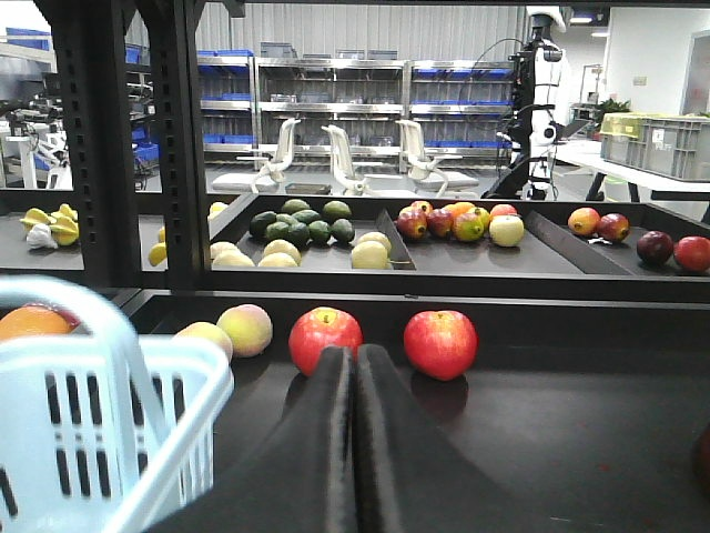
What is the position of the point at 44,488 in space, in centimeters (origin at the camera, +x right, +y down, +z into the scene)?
(-22.6, 17.6, 41.0)

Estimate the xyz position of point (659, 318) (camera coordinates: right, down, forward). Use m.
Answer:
(0.451, 0.102, 0.813)

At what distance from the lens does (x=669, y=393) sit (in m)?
0.706

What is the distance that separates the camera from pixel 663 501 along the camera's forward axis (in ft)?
1.697

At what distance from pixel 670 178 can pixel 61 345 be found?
2.214 meters

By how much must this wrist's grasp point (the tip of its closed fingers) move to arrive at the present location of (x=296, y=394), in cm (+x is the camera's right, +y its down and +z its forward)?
(-7.0, 15.3, 57.2)

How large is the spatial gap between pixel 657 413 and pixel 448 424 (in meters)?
0.256

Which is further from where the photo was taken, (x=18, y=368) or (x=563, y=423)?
(x=563, y=423)

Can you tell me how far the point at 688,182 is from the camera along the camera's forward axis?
6.638 feet

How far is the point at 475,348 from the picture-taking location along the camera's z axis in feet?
2.390

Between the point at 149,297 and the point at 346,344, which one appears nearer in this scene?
the point at 346,344

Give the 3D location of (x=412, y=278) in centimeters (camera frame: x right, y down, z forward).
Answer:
(10.1, 4.9, 92.4)

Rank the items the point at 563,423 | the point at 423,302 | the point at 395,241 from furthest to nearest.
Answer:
the point at 395,241 → the point at 423,302 → the point at 563,423

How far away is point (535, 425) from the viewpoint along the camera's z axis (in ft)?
2.084

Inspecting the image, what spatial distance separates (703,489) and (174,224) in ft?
2.391

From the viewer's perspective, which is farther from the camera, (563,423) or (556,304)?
(556,304)

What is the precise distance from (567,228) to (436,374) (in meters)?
0.999

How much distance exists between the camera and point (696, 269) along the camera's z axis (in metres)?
1.170

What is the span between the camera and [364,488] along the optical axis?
0.312ft

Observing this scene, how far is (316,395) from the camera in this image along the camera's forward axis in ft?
0.307

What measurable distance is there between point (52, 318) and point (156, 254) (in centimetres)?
42.0

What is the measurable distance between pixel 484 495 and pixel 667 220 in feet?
5.234

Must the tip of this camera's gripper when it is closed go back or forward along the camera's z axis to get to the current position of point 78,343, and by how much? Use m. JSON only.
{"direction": "forward", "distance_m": 0.310}

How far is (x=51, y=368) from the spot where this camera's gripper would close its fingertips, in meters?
0.379

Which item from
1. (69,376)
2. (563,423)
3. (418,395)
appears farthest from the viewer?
(418,395)

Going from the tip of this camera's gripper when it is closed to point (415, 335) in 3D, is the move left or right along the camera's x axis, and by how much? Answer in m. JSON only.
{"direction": "right", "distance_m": 0.083}

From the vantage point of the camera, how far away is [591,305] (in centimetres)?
81.9
